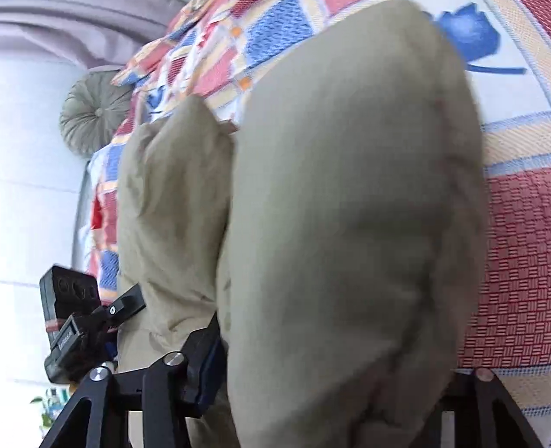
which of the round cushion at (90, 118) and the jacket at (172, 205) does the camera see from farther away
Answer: the round cushion
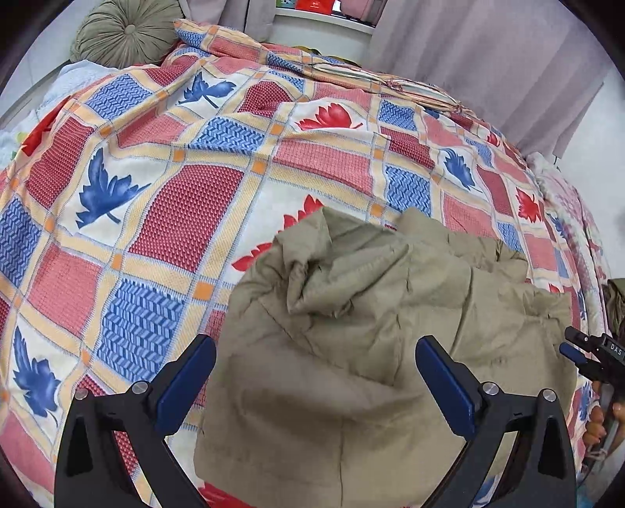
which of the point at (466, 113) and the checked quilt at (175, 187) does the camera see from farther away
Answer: the point at (466, 113)
